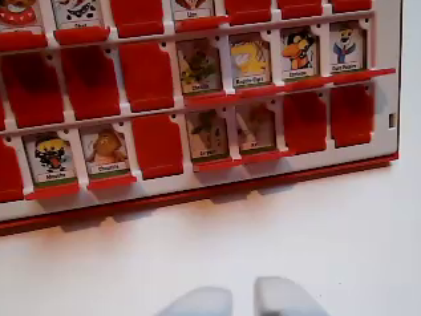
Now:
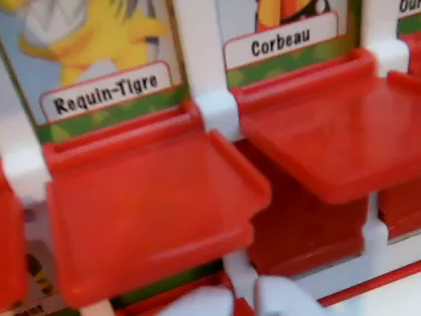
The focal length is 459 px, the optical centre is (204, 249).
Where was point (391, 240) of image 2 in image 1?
[336, 147]
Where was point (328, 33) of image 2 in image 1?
[311, 73]
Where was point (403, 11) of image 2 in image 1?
[333, 70]
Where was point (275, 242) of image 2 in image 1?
[294, 137]
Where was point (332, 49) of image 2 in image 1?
[312, 78]
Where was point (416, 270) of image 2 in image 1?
[348, 166]
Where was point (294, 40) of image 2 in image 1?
[301, 73]
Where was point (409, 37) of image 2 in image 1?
[334, 75]
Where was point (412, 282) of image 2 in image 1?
[349, 176]
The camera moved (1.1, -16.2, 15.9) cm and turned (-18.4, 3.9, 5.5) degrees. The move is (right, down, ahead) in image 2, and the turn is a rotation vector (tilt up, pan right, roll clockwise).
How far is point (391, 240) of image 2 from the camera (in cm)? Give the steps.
Same point in image 1: (336, 147)
Lens distortion: small
Without the rotation = (336, 147) rotated by (18.4, -3.9, -5.5) degrees = (299, -35)
Parallax in y = -35 - 240 = -275 px
Pixels from centre = -35 - 249 = -284 px
Depth = (focal length * move down - pixels from centre * move ahead) / parallax = (459 * (-16.2) - (-284) * 15.9) / (-275) = (-7435.8 - (-4515.6)) / (-275) = -2920.2 / (-275) = 10.6 cm
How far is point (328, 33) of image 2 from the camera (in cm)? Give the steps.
Same point in image 1: (311, 73)
Lens distortion: small
Without the rotation = (311, 73) rotated by (18.4, -3.9, -5.5) degrees = (268, -134)
Parallax in y = -134 - 33 = -167 px
Pixels from centre = -134 - 249 = -383 px
Depth = (focal length * move down - pixels from centre * move ahead) / parallax = (459 * (-16.2) - (-383) * 15.9) / (-167) = (-7435.8 - (-6089.7)) / (-167) = -1346.1 / (-167) = 8.1 cm
